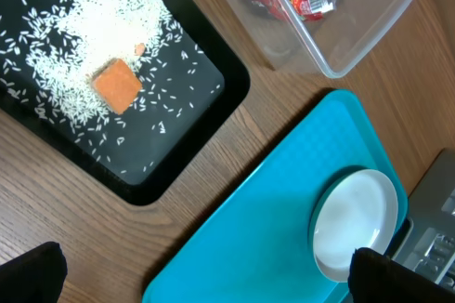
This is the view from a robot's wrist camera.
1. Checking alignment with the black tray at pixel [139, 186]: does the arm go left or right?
Left
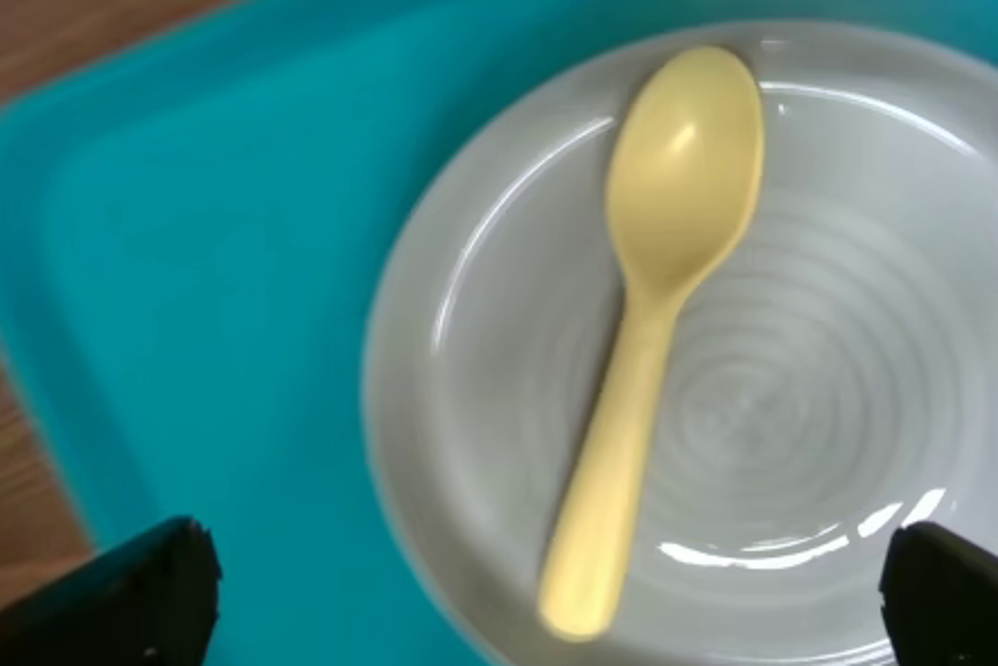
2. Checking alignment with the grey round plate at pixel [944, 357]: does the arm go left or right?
Right
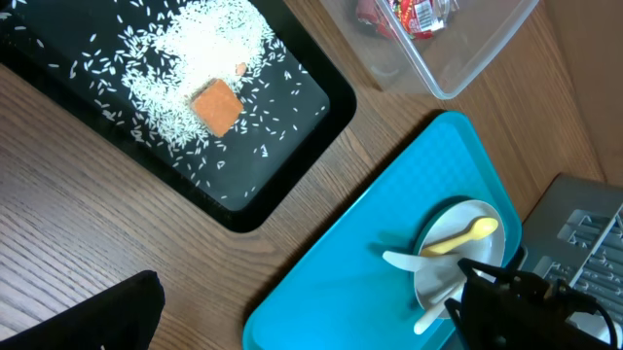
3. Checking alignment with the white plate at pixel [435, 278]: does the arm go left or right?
Right
